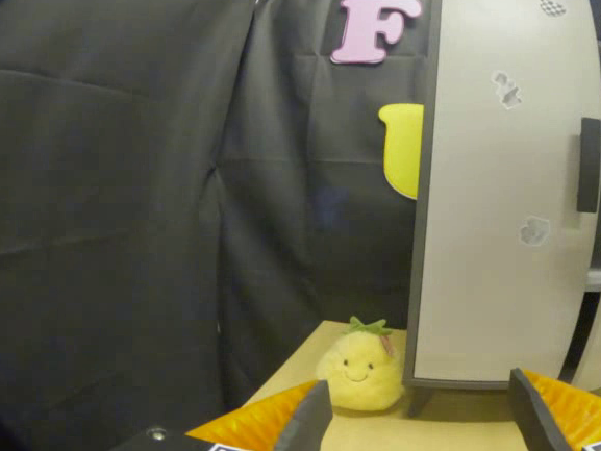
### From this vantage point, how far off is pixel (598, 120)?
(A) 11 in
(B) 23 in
(A)

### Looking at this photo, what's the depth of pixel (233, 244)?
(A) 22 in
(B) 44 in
(B)

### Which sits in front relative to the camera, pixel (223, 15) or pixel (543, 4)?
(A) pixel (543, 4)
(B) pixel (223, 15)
(A)

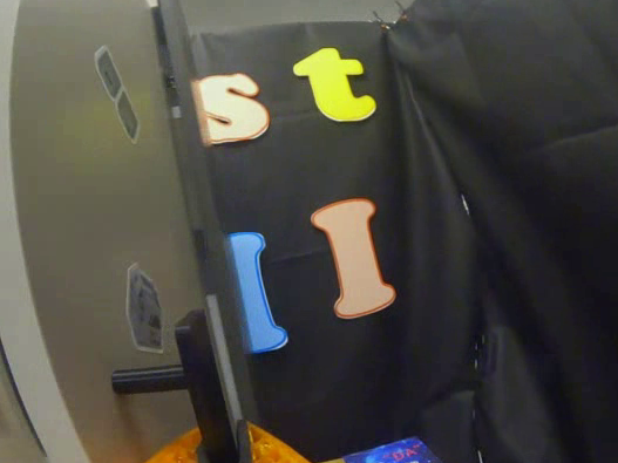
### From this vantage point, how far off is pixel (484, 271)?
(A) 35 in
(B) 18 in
(A)

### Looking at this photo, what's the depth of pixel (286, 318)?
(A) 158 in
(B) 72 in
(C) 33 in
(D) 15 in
(C)

